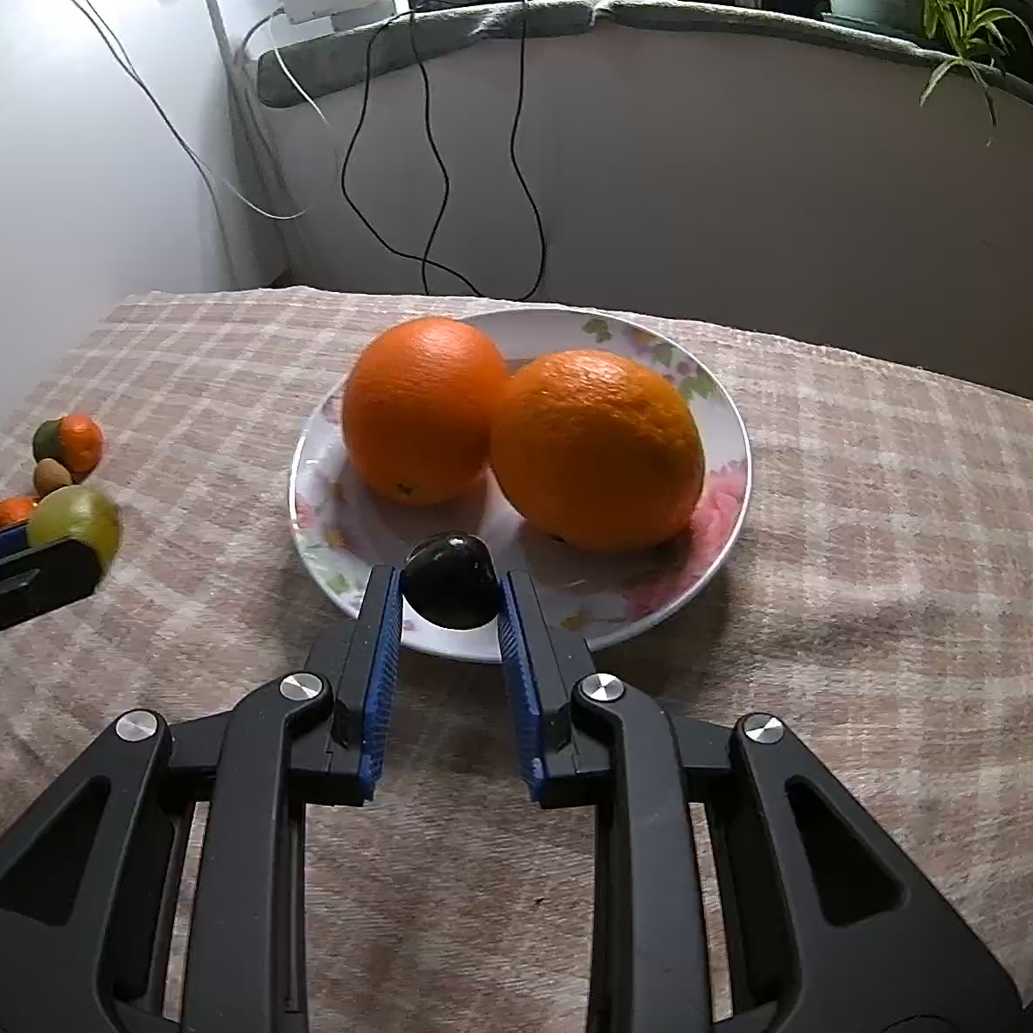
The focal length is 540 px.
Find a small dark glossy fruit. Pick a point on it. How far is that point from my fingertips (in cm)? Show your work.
Where the fingertips would meet: at (448, 597), depth ≈ 12.9 cm
Small dark glossy fruit: at (450, 578), depth ≈ 11.8 cm
Forward = object depth - fingertip depth = 11.8 - 12.9 = -1.1 cm
Right of the fingertips ≈ 0.0 cm
Down from the fingertips ≈ -0.8 cm
Total distance = √(forward² + right² + down²) = √((-1.1)² + 0.0² + (-0.8)²) = 1.4 cm
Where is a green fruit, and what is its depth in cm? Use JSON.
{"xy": [76, 520], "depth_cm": 13.4}
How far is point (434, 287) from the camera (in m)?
0.662
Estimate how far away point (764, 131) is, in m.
0.387
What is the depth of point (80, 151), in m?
0.403
